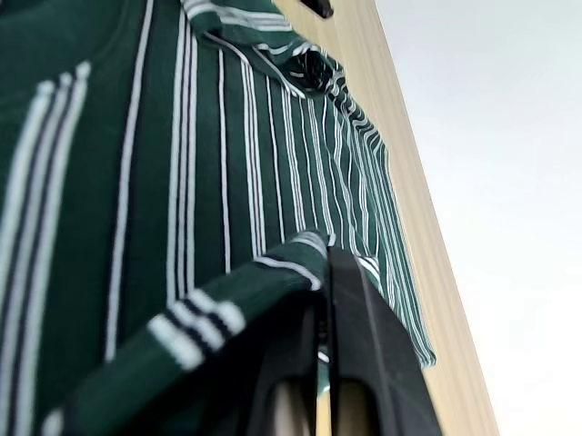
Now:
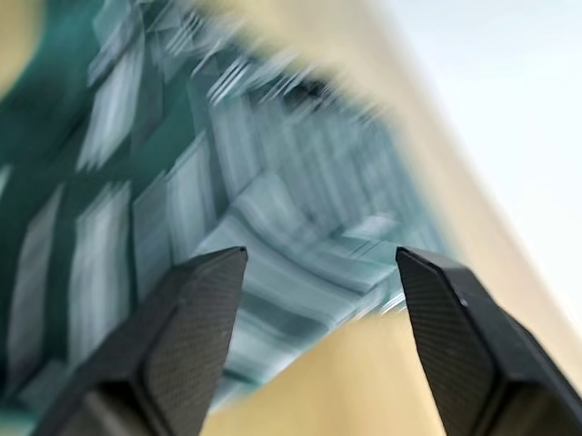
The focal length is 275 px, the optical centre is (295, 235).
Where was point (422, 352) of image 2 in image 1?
on the gripper
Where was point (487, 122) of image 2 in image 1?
[481, 187]
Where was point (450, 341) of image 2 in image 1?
on the gripper
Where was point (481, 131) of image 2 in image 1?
[472, 194]
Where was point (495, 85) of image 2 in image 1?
[500, 154]
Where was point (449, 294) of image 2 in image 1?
on the gripper
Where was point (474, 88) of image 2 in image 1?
[480, 149]
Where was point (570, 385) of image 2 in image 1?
on the gripper
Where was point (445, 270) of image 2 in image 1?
on the gripper
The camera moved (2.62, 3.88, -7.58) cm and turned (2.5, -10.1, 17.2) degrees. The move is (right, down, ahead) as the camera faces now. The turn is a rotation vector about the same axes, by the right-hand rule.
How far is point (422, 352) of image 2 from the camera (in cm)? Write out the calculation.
Same point in image 1: it moves with the camera, so can't triangulate
Depth by eye ≈ 8.1 cm
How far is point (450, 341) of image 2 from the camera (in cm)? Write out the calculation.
Same point in image 1: it moves with the camera, so can't triangulate
Depth by eye ≈ 6.5 cm
